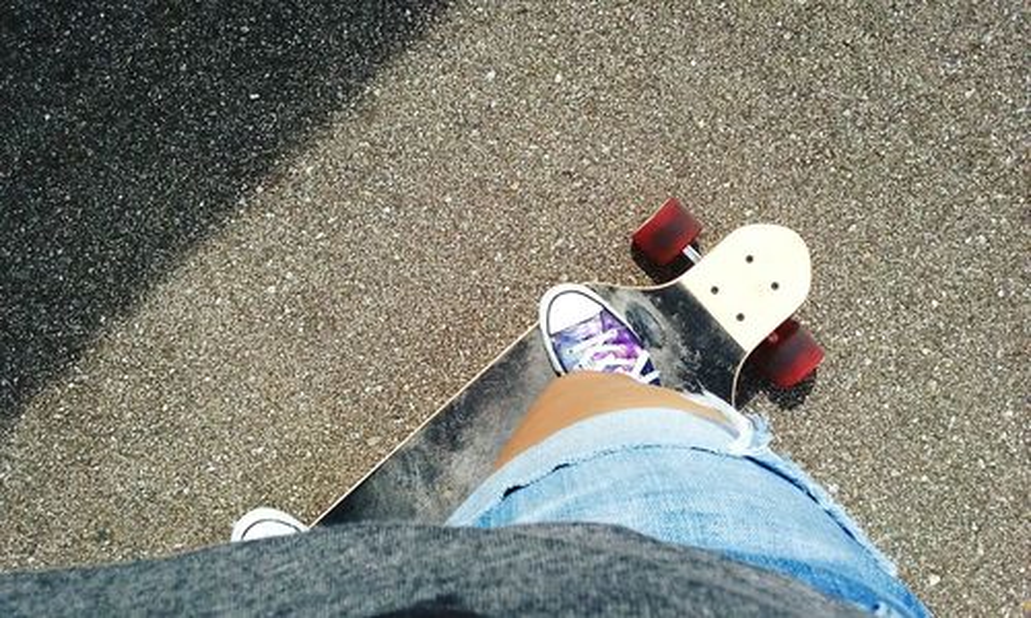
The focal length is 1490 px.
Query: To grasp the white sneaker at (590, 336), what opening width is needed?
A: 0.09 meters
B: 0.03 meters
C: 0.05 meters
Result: A
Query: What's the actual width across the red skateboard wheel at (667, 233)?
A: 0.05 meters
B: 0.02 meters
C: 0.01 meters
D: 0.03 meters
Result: A
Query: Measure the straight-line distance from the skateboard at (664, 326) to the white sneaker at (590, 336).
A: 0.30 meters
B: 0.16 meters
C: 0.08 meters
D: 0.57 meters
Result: C
